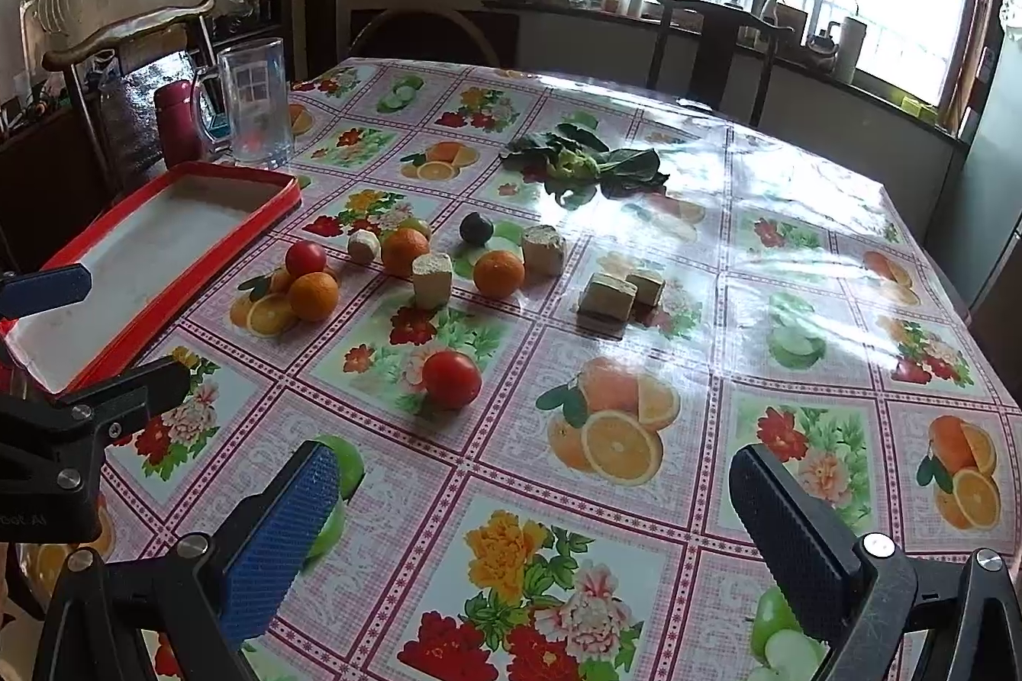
**Question:** depth of the tomato
A. 47 centimeters B. 13 centimeters C. 90 centimeters D. 24 centimeters
**Answer:** D. 24 centimeters

**Question:** From this vantage point, how far off is the red-rimmed tray?
A. 67 centimeters B. 254 centimeters C. 34 centimeters D. 131 centimeters
**Answer:** C. 34 centimeters

**Question:** What does the tomato measure across?
A. 2 centimeters B. 3 centimeters
**Answer:** B. 3 centimeters

